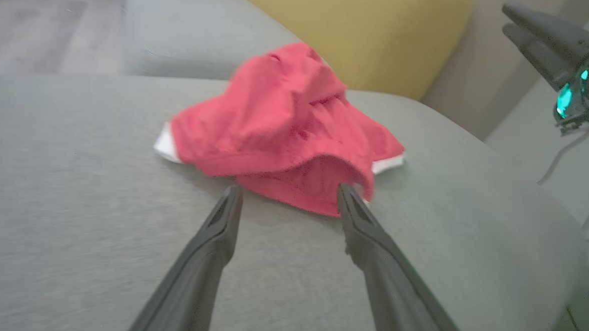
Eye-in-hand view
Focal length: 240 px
<question>How far is the yellow backrest at x=358, y=25 from where the picture was taken? Give it in centimetres.</question>
<answer>72.5</answer>
<question>Tell me the distance from the viewpoint to the spot at x=266, y=110. Give it in centimetres.</question>
<answer>18.8</answer>
<question>Is it the spot at x=447, y=20 or the spot at x=177, y=212 that's closer to the camera?</question>
<answer>spot at x=177, y=212</answer>
<question>Depth-wise, how much farther is the spot at x=48, y=67 than the spot at x=219, y=69? Give it in centimetres.</question>
<answer>36.1</answer>
<question>Which of the spot at x=387, y=60 and the spot at x=280, y=17 is the camera farther from?</question>
<answer>spot at x=280, y=17</answer>
<question>Distance, the yellow backrest at x=358, y=25 to the spot at x=177, y=212? Give it in centimetres.</question>
<answer>76.0</answer>
